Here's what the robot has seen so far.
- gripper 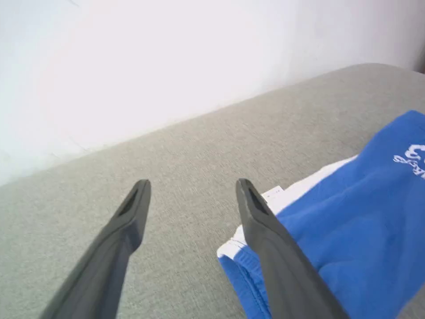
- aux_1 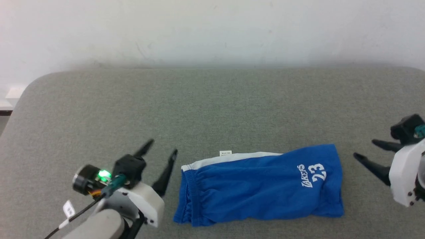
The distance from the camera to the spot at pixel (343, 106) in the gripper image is 39.1cm.
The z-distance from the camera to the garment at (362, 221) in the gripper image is 20.7cm.
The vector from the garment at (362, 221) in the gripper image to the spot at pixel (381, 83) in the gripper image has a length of 38.8cm.
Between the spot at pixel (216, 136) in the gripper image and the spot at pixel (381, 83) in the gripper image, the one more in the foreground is the spot at pixel (216, 136) in the gripper image.
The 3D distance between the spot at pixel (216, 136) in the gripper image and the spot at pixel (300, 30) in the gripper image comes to 41.7cm.
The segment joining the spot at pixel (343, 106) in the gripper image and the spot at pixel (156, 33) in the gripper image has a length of 38.7cm.
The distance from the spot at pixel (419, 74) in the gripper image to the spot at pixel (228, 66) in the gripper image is 42.8cm.
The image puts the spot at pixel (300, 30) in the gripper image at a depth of 55.8cm.
